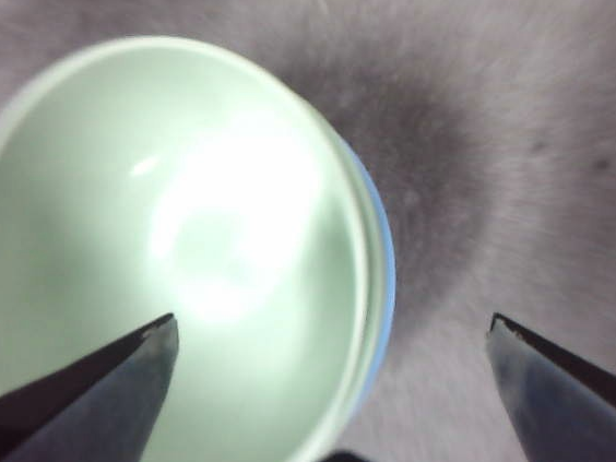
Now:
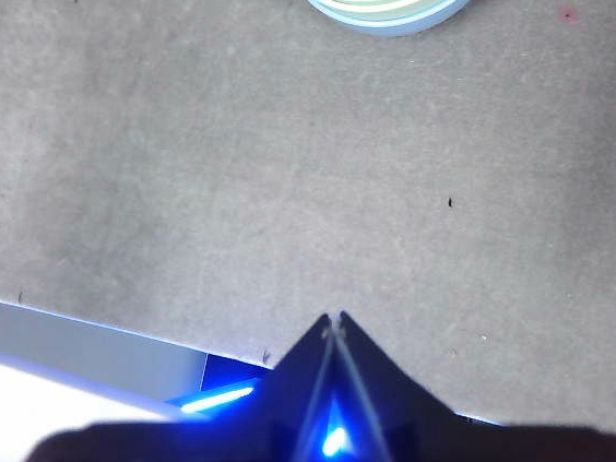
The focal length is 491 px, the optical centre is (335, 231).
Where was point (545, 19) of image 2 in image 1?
out of view
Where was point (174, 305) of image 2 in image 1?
out of view
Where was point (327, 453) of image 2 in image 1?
moved
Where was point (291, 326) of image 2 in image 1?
out of view
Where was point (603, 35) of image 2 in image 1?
out of view
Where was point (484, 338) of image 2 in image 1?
out of view
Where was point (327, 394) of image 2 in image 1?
on the gripper
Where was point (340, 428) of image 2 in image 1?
moved
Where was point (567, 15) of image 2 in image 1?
out of view
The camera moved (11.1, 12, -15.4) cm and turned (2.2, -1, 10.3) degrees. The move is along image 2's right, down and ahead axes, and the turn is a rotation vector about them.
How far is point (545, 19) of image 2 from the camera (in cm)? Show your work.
Same point in image 1: out of view, so can't triangulate
Estimated depth ≈ 30.7 cm
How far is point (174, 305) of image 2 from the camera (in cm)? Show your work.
Same point in image 1: out of view, so can't triangulate
Estimated depth ≈ 36.6 cm
